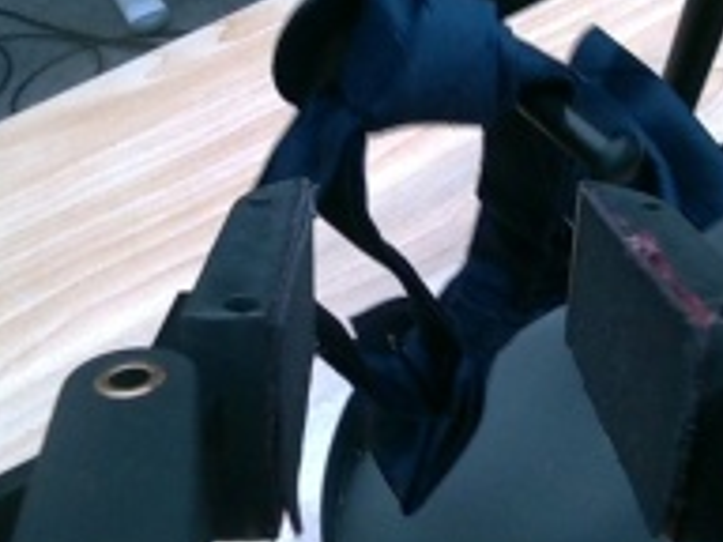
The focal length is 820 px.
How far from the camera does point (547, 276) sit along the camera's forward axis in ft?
0.51

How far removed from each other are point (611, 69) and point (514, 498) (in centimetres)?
16.7

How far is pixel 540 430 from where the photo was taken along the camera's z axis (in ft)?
0.91

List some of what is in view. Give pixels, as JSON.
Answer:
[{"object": "dark blue fabric strap", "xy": [453, 129]}]

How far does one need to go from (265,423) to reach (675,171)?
0.09 meters

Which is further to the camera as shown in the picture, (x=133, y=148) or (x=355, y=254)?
(x=133, y=148)

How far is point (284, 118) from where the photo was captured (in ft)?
1.19

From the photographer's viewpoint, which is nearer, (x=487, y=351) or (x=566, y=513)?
(x=487, y=351)

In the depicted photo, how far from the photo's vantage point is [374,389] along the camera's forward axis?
0.17 m

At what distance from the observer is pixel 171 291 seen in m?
0.32

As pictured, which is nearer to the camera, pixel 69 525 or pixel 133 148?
pixel 69 525

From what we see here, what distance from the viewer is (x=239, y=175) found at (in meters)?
0.35

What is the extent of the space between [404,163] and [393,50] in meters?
0.23

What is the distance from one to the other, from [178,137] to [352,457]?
169 mm

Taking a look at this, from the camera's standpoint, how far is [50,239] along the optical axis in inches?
13.24

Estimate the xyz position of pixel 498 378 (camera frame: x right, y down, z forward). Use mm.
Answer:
(48, 37, 288)

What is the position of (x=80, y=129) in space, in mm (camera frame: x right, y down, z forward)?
(-128, -65, 367)

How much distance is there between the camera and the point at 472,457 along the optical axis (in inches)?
10.81
